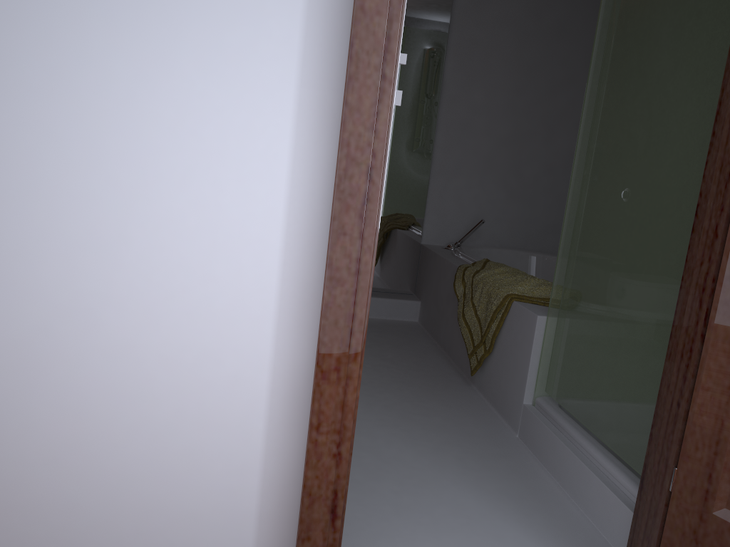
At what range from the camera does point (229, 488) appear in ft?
4.00

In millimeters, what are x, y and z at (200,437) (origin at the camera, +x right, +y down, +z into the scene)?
(-310, 310, 1192)

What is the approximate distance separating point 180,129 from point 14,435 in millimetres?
628

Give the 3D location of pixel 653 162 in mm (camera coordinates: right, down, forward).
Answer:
(781, -302, 1713)

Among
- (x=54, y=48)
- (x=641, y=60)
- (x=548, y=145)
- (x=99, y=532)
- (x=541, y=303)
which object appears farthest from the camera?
(x=548, y=145)

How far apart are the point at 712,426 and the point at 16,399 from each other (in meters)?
1.31

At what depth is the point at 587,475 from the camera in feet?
5.87

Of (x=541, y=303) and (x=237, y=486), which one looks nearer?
(x=237, y=486)

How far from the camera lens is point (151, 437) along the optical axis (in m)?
1.18

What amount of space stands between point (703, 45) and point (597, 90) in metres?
0.51

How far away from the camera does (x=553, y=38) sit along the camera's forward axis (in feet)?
12.5

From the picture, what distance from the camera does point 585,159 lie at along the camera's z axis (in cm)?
208

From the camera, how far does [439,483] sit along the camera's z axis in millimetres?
1868

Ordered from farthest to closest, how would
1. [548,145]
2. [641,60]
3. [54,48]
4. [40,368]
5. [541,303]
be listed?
[548,145], [541,303], [641,60], [40,368], [54,48]

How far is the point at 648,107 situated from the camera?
5.77 feet

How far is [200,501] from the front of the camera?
1215 mm

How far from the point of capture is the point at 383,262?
3.88m

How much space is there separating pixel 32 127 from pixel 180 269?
1.10ft

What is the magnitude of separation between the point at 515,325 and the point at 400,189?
1.63m

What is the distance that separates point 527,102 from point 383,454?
2.62 meters

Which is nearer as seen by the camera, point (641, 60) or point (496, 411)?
point (641, 60)

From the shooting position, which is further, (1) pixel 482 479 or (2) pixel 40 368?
(1) pixel 482 479

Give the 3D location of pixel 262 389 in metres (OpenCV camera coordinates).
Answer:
(-0.19, 0.22, 1.19)
